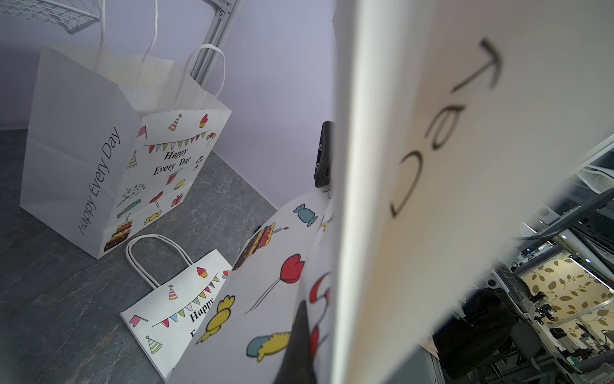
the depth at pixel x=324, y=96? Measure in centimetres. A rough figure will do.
Approximately 67cm.

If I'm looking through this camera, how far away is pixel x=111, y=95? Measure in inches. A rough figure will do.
Approximately 11in.

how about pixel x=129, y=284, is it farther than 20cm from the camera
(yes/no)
Yes.

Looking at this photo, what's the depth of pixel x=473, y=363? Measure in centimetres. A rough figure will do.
Approximately 156cm.

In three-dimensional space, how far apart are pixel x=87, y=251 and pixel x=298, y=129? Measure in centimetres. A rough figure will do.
Approximately 57cm.

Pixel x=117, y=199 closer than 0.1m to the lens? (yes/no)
No.

